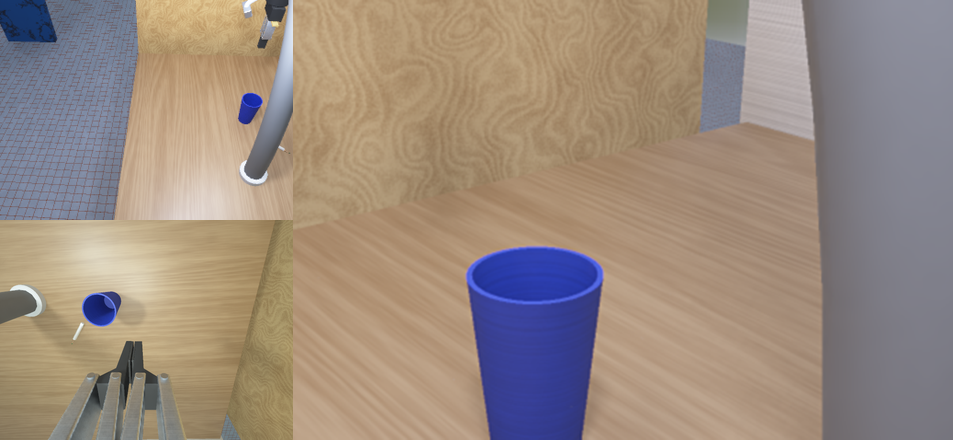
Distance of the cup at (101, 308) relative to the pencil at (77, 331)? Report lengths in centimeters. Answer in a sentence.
The distance separating the pencil at (77, 331) and the cup at (101, 308) is roughly 12.8 cm.
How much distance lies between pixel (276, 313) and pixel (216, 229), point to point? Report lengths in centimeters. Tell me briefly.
Straight-line distance, pixel (276, 313) to pixel (216, 229): 32.8 cm.
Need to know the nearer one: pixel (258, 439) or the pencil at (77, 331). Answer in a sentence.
Comparing pixel (258, 439) with the pencil at (77, 331), the nearer to the camera is the pencil at (77, 331).
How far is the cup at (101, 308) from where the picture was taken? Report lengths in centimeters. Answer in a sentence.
Relative to the camera, the cup at (101, 308) sits at a depth of 36.5 cm.
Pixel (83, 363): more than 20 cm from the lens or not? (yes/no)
yes
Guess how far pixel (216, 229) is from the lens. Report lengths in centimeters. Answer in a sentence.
Measured from the camera, pixel (216, 229) is 32.2 cm away.
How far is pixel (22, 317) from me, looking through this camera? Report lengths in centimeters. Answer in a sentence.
The camera's distance to pixel (22, 317) comes out to 41.9 cm.
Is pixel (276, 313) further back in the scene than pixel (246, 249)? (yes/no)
yes
